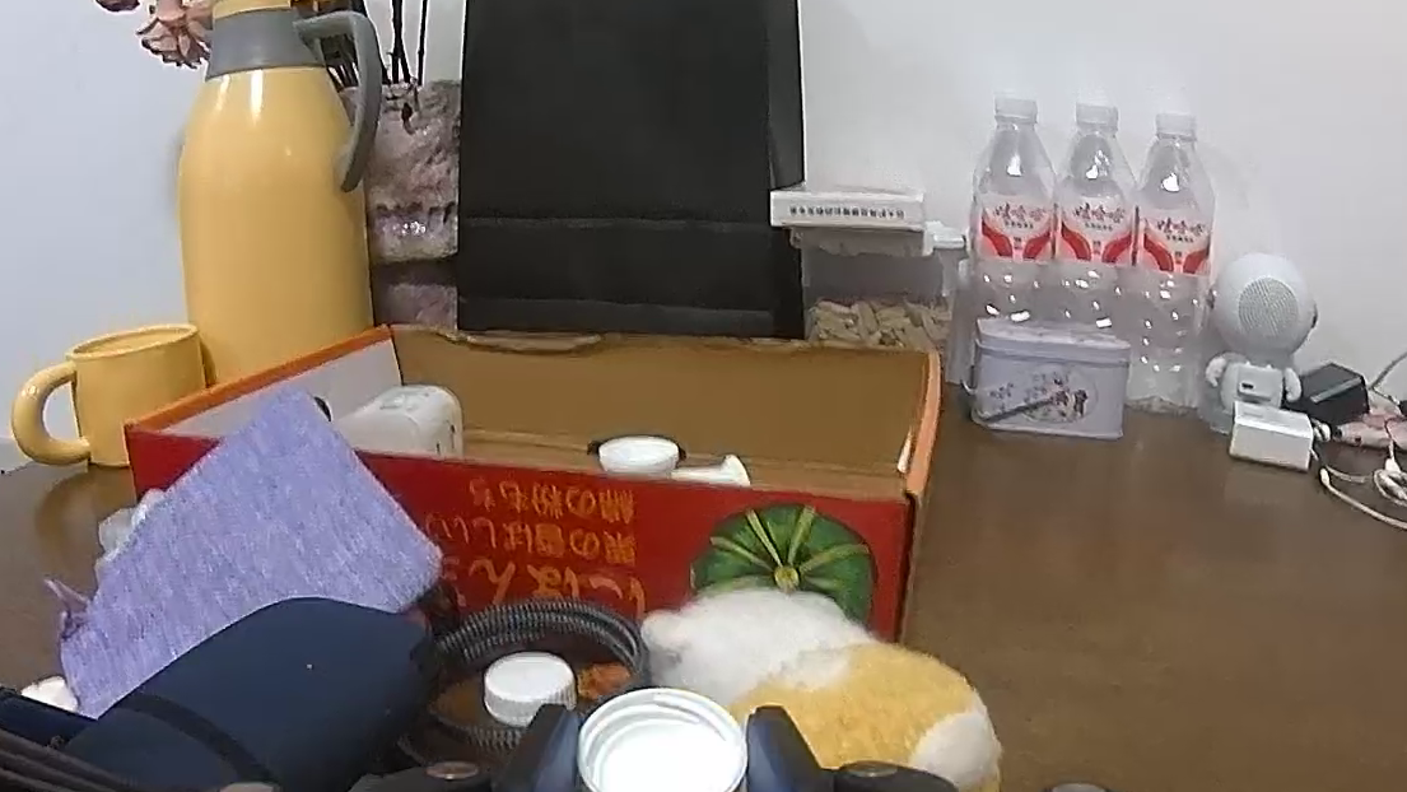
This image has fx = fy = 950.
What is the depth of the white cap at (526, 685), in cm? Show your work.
Physical span ≈ 3.0 cm
Opposite edges: (485, 704), (569, 667)
Apparent span = √((569 - 485)² + (704 - 667)²) = 92 px
Distance from the camera = focal length · physical span / apparent span = 950 · 3.0 / 92 = 31.0 cm
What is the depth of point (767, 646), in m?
0.244
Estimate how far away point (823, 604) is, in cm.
27.1
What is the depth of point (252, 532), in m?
0.300
